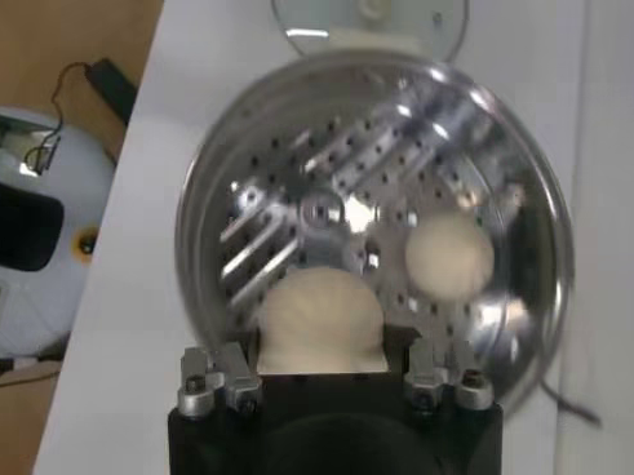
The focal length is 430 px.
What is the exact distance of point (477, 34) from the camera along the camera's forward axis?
2.047 ft

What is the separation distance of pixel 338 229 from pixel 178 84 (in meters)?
0.314

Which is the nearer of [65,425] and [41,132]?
[65,425]

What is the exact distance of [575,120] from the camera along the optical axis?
621 millimetres

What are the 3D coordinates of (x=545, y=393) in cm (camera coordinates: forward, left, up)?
(54.0, -29.3, -19.9)

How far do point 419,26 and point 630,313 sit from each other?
45.4 cm

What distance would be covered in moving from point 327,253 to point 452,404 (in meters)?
0.232

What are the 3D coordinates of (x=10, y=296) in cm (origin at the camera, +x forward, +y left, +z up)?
(91.6, 67.3, -12.9)

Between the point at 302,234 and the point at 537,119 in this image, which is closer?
the point at 302,234

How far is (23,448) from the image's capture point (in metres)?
1.056

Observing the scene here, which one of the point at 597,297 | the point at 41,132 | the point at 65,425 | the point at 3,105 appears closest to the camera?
the point at 65,425

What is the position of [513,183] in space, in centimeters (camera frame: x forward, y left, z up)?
(37.0, -17.0, 4.6)

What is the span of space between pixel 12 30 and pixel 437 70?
57.50 inches

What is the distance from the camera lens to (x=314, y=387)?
6.31 inches

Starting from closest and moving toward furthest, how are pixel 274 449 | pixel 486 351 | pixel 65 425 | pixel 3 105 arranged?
pixel 274 449 → pixel 486 351 → pixel 65 425 → pixel 3 105

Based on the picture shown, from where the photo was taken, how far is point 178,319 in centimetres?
49.0

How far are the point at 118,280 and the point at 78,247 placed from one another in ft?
1.827

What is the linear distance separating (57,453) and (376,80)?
49.7 centimetres

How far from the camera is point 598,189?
21.96 inches

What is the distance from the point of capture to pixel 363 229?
0.387 m

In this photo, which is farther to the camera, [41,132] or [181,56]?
[41,132]

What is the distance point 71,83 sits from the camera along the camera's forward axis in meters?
1.268

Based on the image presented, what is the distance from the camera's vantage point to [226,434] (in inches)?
5.37
